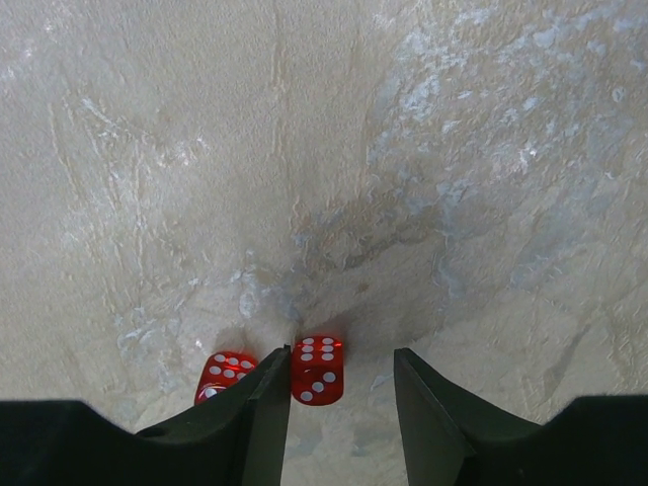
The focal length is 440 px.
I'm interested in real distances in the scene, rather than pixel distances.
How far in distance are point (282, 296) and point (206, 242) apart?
0.103 ft

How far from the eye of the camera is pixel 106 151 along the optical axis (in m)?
0.14

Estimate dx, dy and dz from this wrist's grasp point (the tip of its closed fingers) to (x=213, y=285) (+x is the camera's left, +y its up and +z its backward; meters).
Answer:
(0.044, 0.023, -0.006)

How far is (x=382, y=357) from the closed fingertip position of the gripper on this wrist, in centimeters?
2.2

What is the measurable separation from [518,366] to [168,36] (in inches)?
6.32

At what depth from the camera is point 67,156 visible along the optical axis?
0.14 metres

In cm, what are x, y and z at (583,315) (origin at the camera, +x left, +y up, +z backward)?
(-9.4, -2.6, -15.3)

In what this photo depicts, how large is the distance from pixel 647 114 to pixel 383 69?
8.3 centimetres

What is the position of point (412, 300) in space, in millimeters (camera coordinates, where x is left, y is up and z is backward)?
(-31, -20, -152)

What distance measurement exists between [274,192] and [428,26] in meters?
0.07

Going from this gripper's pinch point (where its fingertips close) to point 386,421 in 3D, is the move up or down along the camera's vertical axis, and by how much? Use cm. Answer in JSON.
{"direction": "down", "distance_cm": 3.3}

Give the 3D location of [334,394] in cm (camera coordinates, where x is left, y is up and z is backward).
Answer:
(-0.4, -5.0, -14.5)

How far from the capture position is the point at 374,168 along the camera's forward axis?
136 millimetres

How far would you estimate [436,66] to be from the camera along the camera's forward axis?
0.412ft

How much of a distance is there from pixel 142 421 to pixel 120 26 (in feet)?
0.46

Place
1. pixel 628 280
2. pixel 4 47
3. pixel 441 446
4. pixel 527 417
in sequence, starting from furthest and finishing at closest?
pixel 527 417
pixel 628 280
pixel 4 47
pixel 441 446

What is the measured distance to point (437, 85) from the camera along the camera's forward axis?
0.418ft

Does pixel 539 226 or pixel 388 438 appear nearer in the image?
pixel 539 226

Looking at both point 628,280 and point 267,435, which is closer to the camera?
point 267,435

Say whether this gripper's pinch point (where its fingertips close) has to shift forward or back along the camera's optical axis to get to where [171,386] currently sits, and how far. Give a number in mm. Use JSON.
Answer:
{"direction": "forward", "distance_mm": 21}

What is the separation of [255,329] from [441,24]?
11.4cm

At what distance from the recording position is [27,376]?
0.545ft

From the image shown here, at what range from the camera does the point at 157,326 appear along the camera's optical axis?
0.16 metres

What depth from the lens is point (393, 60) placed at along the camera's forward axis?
0.411ft

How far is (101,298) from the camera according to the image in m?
0.15

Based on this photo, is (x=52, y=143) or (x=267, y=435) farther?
(x=52, y=143)

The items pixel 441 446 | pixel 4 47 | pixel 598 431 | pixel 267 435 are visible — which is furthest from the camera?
pixel 4 47
